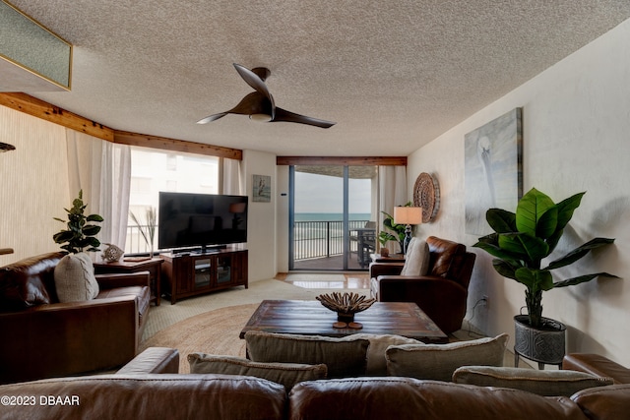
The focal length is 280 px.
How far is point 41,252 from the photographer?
303 cm

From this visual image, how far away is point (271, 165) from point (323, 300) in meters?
3.80

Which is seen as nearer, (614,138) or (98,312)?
(614,138)

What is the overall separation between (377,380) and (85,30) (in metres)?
2.40

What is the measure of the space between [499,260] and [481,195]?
1035 millimetres

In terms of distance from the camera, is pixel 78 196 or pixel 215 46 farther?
pixel 78 196

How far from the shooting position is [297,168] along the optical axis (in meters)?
5.94

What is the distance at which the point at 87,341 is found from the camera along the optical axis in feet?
7.00

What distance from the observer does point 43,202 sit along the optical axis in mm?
3070

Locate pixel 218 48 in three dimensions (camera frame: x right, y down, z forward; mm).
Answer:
(-649, -1081, 1880)

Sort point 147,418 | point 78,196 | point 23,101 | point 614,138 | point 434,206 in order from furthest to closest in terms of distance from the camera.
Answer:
point 434,206, point 78,196, point 23,101, point 614,138, point 147,418

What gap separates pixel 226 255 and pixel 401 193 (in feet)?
11.4

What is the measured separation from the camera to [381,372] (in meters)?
1.04

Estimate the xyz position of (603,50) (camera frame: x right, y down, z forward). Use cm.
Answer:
(177, -98, 172)

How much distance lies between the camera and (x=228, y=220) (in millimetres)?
4629

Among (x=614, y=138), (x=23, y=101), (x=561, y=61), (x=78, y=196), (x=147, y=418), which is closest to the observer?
(x=147, y=418)

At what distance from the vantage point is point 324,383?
2.50 ft

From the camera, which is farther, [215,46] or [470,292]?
[470,292]

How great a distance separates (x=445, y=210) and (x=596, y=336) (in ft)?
7.41

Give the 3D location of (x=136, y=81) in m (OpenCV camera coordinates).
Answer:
(-1.51, -1.09, 2.38)

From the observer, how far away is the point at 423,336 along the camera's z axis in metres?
1.78

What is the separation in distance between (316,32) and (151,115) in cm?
247

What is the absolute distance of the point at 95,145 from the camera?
366cm
